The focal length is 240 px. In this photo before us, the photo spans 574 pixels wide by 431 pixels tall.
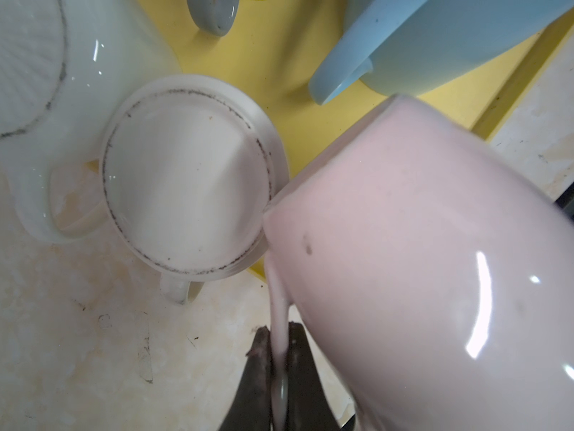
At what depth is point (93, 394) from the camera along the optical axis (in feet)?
0.737

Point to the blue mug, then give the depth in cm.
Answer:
[449, 41], 9.5 cm

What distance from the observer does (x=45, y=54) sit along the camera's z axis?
78 mm

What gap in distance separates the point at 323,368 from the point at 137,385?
0.172 meters

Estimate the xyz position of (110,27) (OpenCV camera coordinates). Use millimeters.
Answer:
(-66, -66, 84)

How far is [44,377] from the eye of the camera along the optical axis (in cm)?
22.1

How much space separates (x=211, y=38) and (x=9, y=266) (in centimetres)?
24.4

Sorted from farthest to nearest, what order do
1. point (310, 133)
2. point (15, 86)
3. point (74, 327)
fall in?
point (74, 327) → point (310, 133) → point (15, 86)

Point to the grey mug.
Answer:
(213, 14)

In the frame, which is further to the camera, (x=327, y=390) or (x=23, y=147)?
(x=327, y=390)

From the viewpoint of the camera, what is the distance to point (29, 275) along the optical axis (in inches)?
7.73

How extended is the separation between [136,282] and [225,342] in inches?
3.53

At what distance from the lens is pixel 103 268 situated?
0.194m

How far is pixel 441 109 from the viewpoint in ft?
0.534

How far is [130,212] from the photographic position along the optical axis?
97 millimetres

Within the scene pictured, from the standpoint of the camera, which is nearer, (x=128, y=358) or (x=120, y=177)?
(x=120, y=177)

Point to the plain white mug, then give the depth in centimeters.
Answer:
(188, 179), 9.5 centimeters

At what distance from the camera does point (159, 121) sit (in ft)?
0.294

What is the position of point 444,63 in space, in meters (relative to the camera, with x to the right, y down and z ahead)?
(0.071, -0.064, 0.110)
